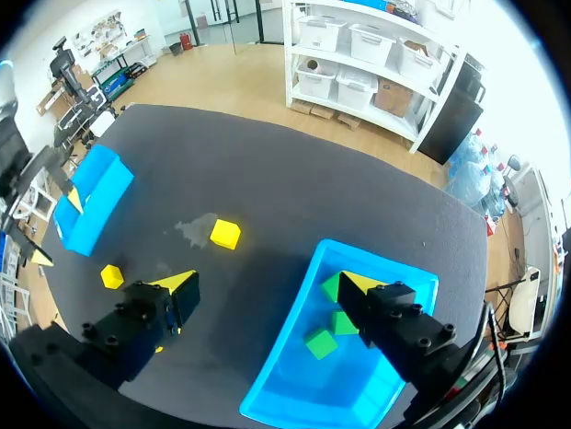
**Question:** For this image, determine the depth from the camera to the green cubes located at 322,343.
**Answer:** 18.7 centimeters.

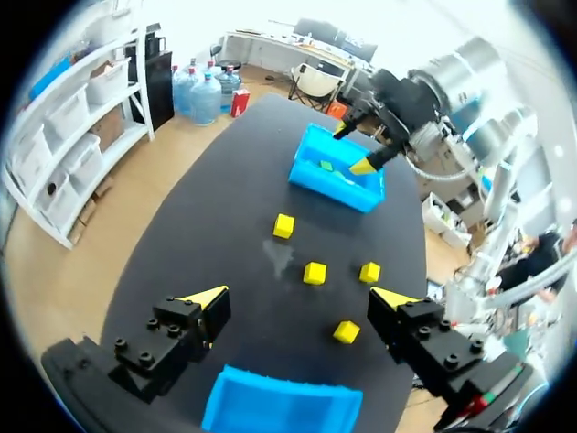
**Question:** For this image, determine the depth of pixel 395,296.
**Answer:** 8.5 centimeters.

